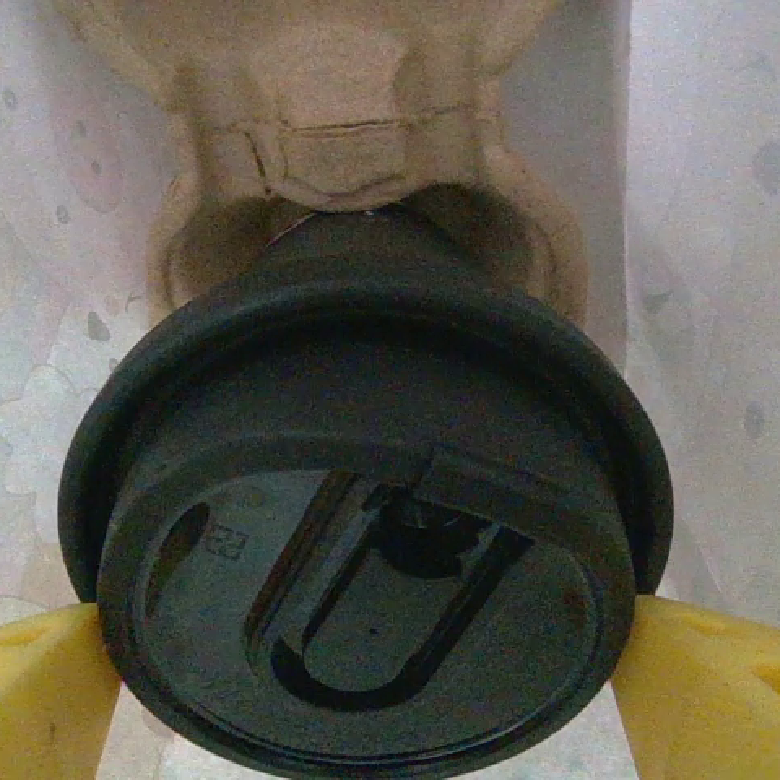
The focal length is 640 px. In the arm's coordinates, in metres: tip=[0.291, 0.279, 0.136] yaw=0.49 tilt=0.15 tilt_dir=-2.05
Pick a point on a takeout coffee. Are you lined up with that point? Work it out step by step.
Takeout coffee: at (364, 537)
Going straight down, the gripper lands at: (365, 630)
Gap right in the picture ≈ 0.001 m
Gap up in the picture ≈ 0.025 m
Picture right, in the arm's axes = (cos(yaw), sin(yaw)) = (cos(0.49), sin(0.49)) = (0.882, 0.471)
Picture up, in the arm's axes = (-sin(yaw), cos(yaw)) = (-0.471, 0.882)
Move = gap right × picture right + gap up × picture up = 0.001 × (0.882, 0.471) + 0.025 × (-0.471, 0.882) = (-0.011, 0.023) m
New position = tip + move = (0.291, 0.279) + (-0.011, 0.023) = (0.280, 0.302) m
Distance to move = √((-0.011)² + 0.023²) = 0.025 m
Lined up (within 0.02 m)? 0.025 ≥ 0.02, so no
